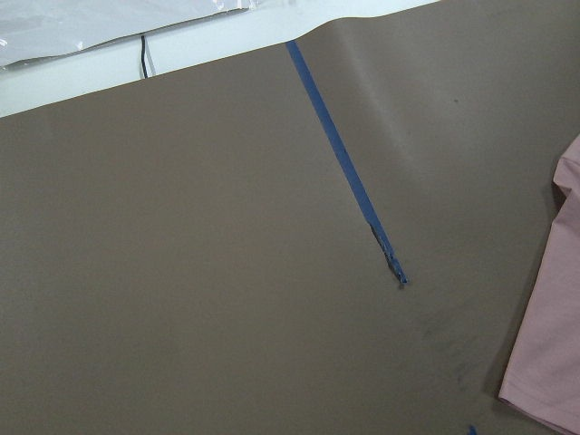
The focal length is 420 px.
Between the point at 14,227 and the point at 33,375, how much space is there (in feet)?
0.386

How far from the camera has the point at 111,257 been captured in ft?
1.074

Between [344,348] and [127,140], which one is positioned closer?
[344,348]

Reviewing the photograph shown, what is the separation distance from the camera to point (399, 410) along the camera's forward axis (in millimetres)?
293

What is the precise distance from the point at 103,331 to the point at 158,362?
0.047 metres

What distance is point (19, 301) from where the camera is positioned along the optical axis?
31.4 centimetres

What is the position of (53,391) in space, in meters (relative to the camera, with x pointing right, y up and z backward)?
(-0.165, -0.119, -0.291)

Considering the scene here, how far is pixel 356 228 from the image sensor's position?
341mm

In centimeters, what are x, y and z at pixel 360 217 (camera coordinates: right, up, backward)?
(5.7, 0.2, -34.4)

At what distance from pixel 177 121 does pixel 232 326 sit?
0.186 metres

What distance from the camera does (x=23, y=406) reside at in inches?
11.33

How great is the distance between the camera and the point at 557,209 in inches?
13.86

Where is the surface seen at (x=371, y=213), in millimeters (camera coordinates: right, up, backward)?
(66, 5, -346)

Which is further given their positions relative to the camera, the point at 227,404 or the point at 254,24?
the point at 254,24

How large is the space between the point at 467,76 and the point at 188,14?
328 mm

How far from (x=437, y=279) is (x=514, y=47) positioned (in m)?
0.256

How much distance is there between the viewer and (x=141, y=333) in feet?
1.009

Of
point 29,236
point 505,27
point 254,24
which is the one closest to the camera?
point 29,236

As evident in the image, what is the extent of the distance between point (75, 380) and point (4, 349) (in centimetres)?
5.9

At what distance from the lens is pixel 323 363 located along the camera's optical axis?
30.3 cm

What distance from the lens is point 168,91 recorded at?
0.385 m

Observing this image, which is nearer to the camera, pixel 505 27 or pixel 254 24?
pixel 505 27

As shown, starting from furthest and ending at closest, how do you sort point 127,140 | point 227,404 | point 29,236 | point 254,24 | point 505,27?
point 254,24
point 505,27
point 127,140
point 29,236
point 227,404
